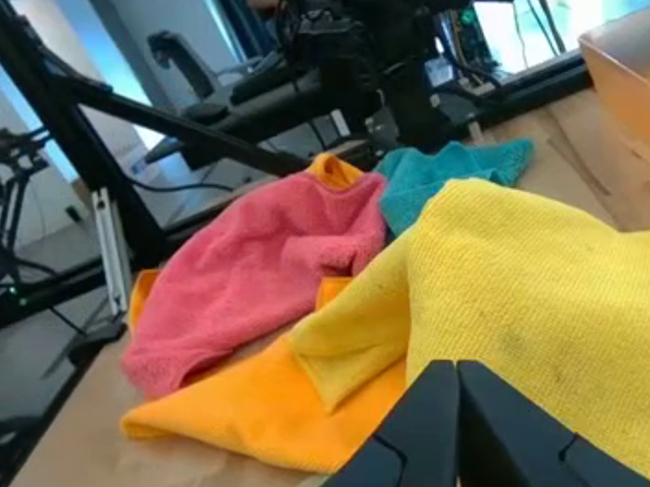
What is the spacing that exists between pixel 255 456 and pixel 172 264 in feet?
0.864

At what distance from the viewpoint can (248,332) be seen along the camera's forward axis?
0.467 metres

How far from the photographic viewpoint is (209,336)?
0.466m

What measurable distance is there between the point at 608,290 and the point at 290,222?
33.7cm

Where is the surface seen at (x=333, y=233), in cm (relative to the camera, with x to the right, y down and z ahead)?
(0.9, -0.8, 51.2)

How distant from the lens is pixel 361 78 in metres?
0.665

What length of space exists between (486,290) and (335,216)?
0.296 metres

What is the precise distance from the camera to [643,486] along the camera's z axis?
58mm

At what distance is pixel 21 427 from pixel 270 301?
0.231 meters

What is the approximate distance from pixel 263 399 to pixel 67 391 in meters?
0.263

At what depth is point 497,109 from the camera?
651 mm

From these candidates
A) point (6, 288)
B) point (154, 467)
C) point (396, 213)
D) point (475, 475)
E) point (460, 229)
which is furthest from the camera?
point (6, 288)

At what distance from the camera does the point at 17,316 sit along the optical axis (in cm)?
81.8

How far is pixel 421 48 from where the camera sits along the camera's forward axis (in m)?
0.644

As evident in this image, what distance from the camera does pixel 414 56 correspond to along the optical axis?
648 millimetres

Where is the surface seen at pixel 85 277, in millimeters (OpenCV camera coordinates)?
(-292, 44, 787)

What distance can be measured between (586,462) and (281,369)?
1.097ft

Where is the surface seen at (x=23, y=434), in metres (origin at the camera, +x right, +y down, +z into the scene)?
(-0.238, 0.153, 0.504)

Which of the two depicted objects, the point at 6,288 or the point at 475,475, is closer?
the point at 475,475

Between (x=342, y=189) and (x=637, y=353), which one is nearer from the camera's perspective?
(x=637, y=353)

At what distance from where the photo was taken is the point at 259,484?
32.4 cm

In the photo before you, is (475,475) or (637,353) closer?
(475,475)

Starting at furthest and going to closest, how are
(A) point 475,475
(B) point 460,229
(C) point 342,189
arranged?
(C) point 342,189
(B) point 460,229
(A) point 475,475
